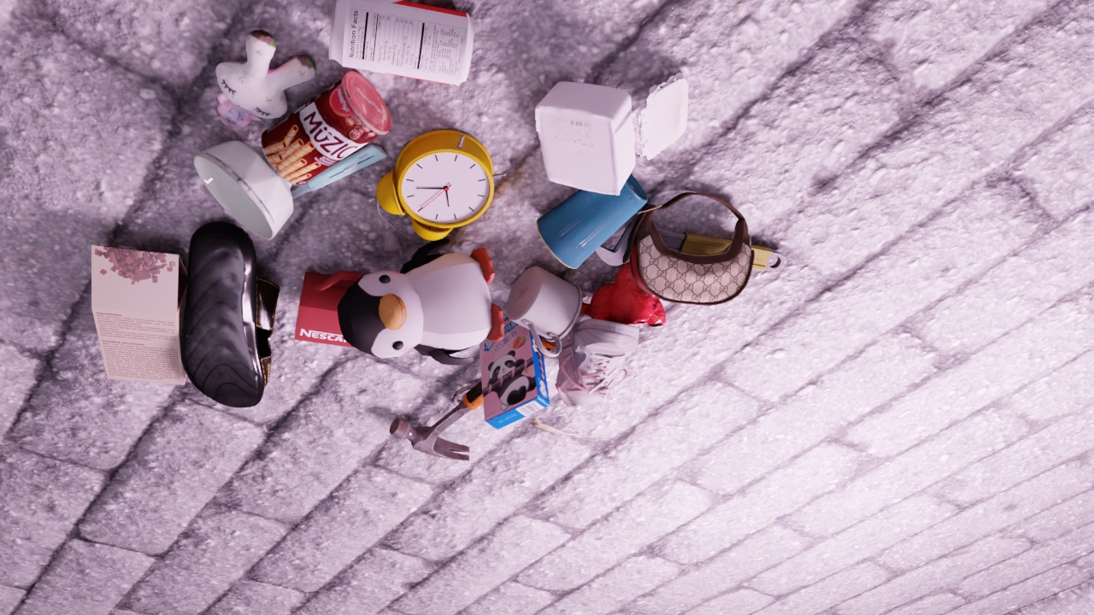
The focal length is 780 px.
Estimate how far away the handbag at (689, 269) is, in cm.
98.6
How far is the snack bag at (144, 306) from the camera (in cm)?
99.4
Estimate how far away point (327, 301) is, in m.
0.97
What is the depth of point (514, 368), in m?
1.06
